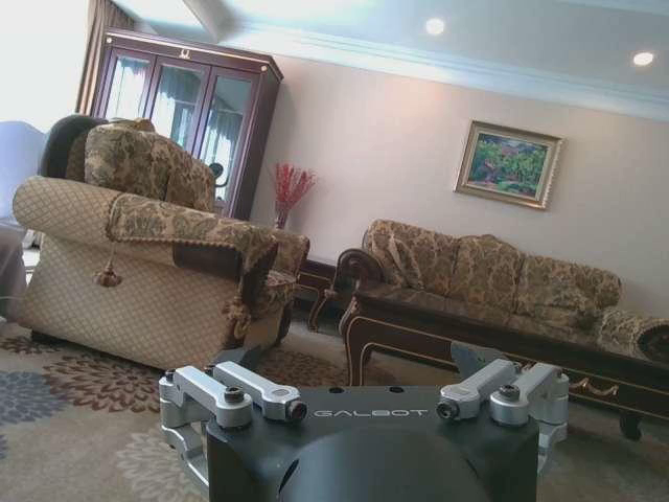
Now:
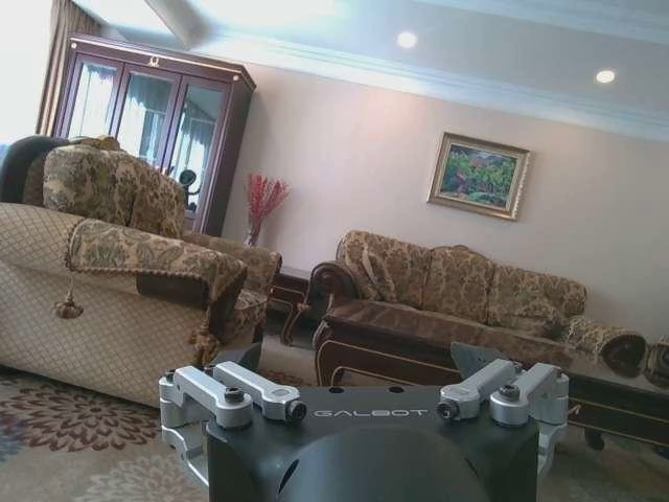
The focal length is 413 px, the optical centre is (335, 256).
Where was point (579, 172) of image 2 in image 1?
[613, 159]
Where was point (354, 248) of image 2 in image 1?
[381, 236]
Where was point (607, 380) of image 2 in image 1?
[647, 360]
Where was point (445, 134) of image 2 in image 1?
[473, 122]
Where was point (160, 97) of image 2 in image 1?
[190, 89]
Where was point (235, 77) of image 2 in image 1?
[263, 68]
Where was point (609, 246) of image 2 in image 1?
[645, 236]
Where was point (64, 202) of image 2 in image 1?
[103, 177]
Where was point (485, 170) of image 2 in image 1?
[515, 159]
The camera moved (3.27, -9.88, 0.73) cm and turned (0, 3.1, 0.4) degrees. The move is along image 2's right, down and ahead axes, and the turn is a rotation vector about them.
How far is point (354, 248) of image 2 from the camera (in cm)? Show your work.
Same point in image 1: (381, 236)
Lens distortion: small
With the camera's turn undone = (381, 236) rotated by (0, -3.1, -0.4) degrees = (358, 236)
Parallax in y = 236 − 248 = -12 px
Pixels from centre = 236 − 256 = -20 px
Depth = (focal length × move down − pixels from centre × move ahead) / parallax = (413 × (-9.88) − (-20) × 0.73) / (-12) = (-4080.44 − (-14.6)) / (-12) = -4065.84 / (-12) = 338.8 cm
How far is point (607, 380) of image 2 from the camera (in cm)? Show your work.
Same point in image 1: (647, 360)
Lens distortion: small
With the camera's turn undone = (647, 360) rotated by (0, -3.1, -0.4) degrees = (614, 354)
Parallax in y = 354 − 380 = -26 px
Pixels from centre = 354 − 256 = 98 px
Depth = (focal length × move down − pixels from centre × move ahead) / parallax = (413 × (-9.88) − 98 × 0.73) / (-26) = (-4080.44 − 71.54) / (-26) = -4151.98 / (-26) = 159.7 cm
